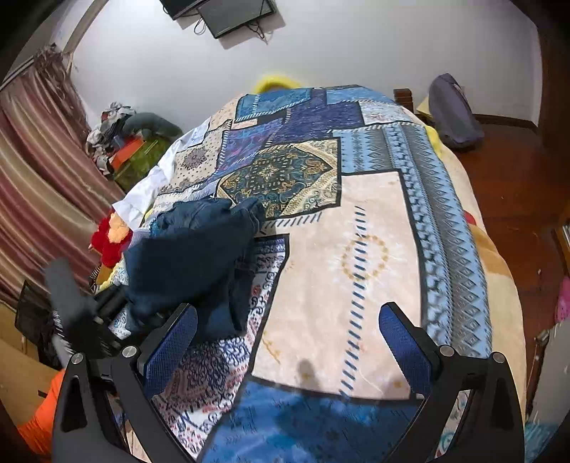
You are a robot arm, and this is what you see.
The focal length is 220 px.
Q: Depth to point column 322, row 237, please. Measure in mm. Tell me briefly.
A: 273 millimetres or so.
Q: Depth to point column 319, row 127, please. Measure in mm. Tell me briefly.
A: 414 millimetres or so.
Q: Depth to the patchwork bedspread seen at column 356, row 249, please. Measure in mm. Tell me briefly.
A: 237 millimetres or so.
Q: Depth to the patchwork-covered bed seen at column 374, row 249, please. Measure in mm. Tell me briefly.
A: 223 millimetres or so.
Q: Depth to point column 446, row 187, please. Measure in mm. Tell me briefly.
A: 243 millimetres or so.
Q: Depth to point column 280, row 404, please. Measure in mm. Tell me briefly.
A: 168 millimetres or so.
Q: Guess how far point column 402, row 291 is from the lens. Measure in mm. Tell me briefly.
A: 186 millimetres.
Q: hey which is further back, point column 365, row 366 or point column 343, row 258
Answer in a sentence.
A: My answer is point column 343, row 258.
